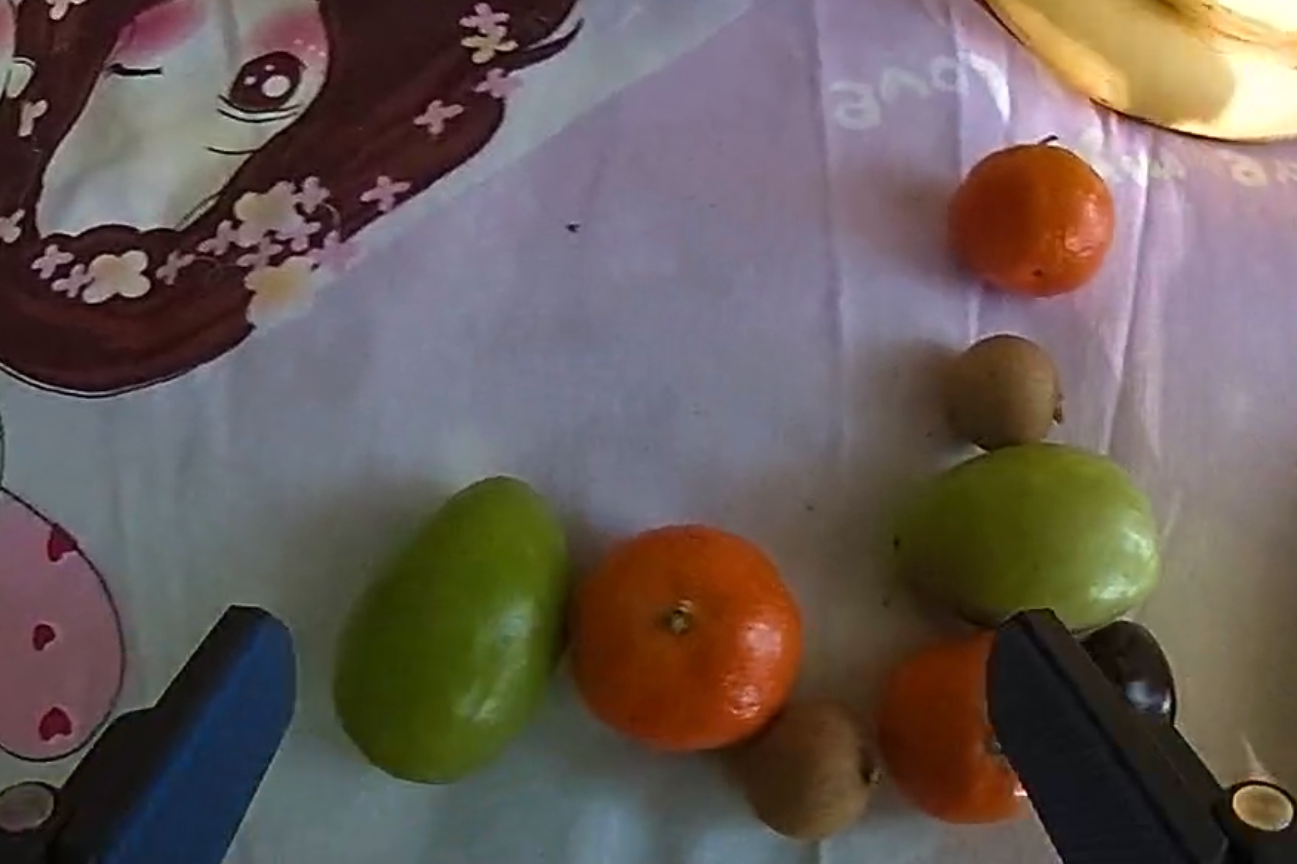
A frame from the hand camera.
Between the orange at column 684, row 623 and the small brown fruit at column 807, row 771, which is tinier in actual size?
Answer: the small brown fruit
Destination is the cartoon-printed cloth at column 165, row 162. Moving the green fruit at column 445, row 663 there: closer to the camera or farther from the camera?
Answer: farther
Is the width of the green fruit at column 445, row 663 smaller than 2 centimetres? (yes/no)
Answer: no
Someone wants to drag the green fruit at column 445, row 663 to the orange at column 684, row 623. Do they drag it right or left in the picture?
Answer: right
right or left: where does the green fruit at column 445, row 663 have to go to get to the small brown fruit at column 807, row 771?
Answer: right
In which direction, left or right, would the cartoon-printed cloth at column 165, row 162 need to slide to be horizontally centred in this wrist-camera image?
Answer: right
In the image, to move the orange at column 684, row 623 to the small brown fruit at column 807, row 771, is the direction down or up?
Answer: down
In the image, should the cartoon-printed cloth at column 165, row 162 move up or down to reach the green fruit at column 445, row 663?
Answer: down
